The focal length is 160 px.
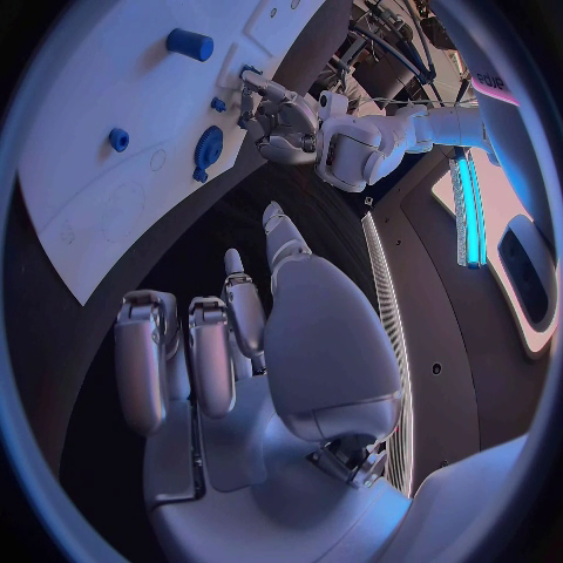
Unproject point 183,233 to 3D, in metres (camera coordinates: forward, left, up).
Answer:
(0.340, 0.227, 0.092)

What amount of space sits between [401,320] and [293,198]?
147.0cm

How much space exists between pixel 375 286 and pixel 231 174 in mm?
1966

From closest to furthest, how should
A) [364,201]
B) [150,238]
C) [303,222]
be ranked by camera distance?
[150,238] → [303,222] → [364,201]

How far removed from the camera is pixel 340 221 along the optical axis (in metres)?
1.83

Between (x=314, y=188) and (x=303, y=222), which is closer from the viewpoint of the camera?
(x=303, y=222)

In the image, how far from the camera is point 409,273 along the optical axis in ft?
4.74

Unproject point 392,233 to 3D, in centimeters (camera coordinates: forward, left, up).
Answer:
(188.6, -166.4, 54.5)

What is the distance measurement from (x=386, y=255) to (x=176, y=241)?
2.31m

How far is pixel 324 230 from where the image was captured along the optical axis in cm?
148.5

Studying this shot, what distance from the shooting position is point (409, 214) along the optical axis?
1736 mm

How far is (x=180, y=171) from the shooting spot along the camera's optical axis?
0.621 ft

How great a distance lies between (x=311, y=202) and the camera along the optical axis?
155.2cm

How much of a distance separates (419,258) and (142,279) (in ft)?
7.42

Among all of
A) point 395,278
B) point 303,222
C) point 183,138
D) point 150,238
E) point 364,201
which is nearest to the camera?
point 183,138

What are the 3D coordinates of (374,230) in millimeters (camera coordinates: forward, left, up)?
(2208, -1571, 653)

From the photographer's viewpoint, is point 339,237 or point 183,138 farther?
point 339,237

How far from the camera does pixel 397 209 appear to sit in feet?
6.51

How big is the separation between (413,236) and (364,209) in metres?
1.39

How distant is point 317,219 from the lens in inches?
58.20

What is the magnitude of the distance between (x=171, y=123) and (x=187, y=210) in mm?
201

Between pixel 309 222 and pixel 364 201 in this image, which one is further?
pixel 364 201

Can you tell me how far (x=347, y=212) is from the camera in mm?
2116
